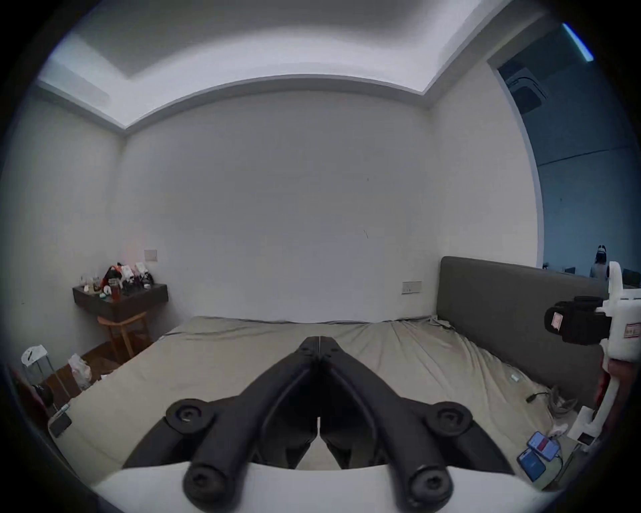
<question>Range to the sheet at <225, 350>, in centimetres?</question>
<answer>88.6</answer>
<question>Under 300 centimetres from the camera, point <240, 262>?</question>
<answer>Yes.</answer>
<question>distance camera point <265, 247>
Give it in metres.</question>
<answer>1.283</answer>
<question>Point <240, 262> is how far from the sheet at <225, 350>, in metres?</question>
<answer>0.629</answer>
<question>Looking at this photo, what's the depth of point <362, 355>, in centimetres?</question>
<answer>91.5</answer>
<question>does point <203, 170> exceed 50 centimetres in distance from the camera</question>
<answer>Yes.</answer>
